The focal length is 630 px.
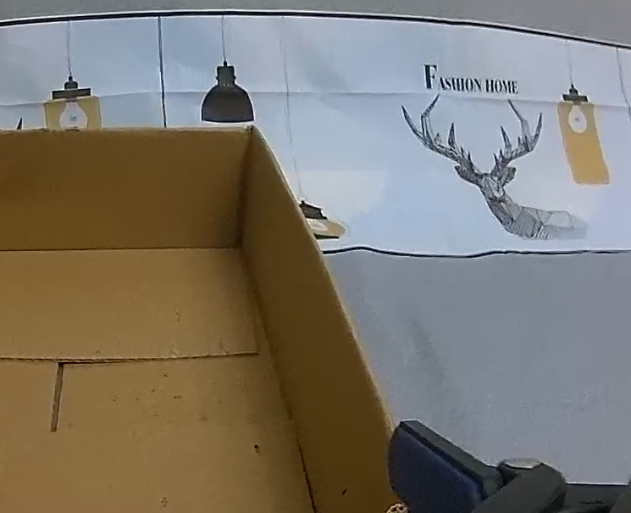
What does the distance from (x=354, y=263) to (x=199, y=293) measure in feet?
0.579

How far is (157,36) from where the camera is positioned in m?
0.641

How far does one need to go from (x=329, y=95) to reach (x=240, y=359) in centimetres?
39.4

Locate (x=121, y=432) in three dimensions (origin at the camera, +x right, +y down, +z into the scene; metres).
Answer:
(-0.106, 0.099, 0.333)

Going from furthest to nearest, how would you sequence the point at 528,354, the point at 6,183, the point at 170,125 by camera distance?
the point at 170,125 → the point at 528,354 → the point at 6,183

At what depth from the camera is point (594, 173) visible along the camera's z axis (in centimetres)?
75.8

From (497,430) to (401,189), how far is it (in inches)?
12.96

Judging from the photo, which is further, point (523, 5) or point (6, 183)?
point (523, 5)

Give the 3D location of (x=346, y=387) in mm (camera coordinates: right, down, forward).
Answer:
(14, 55, 265)

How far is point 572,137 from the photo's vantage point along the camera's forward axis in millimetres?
763

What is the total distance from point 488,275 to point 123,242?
334 millimetres

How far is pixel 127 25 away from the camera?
62.9 centimetres

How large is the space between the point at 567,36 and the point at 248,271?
1.910 ft

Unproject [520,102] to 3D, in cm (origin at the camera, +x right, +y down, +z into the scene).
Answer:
(26.3, -19.0, 75.3)

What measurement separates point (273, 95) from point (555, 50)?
1.277 ft

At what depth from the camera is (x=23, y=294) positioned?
42.5 cm

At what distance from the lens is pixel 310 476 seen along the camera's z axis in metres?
0.310

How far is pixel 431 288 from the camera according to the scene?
558 millimetres

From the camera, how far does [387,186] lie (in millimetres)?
683

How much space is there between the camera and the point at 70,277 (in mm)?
450

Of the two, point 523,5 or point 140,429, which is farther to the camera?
point 523,5

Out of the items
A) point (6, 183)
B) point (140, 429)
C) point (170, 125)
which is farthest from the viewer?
point (170, 125)
